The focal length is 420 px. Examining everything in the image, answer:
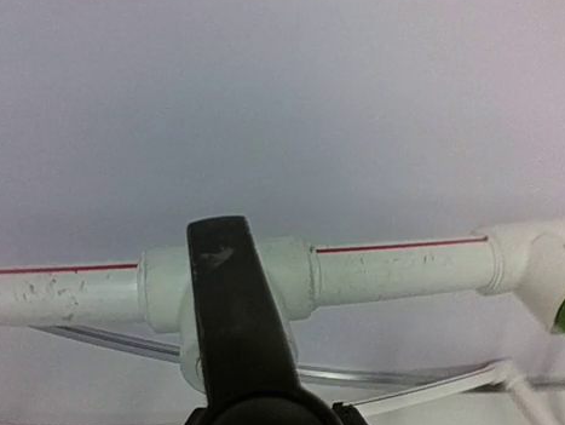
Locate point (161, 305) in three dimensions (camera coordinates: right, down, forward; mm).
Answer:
(-42, 33, 139)

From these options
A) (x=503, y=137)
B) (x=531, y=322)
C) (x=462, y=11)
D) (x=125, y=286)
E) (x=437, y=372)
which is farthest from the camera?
(x=437, y=372)

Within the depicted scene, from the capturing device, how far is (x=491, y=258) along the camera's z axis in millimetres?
173

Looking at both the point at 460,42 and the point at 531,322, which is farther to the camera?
the point at 531,322

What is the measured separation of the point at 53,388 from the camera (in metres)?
0.537

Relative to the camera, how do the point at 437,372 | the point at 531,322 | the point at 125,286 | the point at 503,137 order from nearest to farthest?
the point at 125,286 → the point at 503,137 → the point at 531,322 → the point at 437,372

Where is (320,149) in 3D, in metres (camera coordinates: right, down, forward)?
(0.045, -0.075, 0.490)

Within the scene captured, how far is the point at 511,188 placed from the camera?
475 mm

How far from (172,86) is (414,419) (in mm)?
550

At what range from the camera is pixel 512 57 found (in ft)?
1.341

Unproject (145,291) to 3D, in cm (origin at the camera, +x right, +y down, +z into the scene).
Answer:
(-4.8, 2.8, 14.0)

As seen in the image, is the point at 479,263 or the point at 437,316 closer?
the point at 479,263

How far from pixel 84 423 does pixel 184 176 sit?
375 mm

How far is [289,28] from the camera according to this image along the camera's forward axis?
434mm

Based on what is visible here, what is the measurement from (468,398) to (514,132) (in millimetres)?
392

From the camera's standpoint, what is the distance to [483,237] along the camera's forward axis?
183mm

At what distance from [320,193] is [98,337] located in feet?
1.506

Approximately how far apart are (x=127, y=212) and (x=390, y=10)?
1.416 feet

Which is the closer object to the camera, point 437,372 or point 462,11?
point 462,11

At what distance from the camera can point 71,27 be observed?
45.7cm

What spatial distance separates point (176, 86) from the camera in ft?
1.572

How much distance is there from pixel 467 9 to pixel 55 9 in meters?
0.509

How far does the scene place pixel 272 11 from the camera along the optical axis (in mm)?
428
